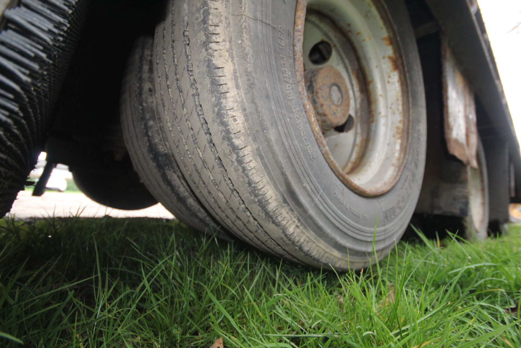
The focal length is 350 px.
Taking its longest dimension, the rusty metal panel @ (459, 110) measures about 1.8 feet.
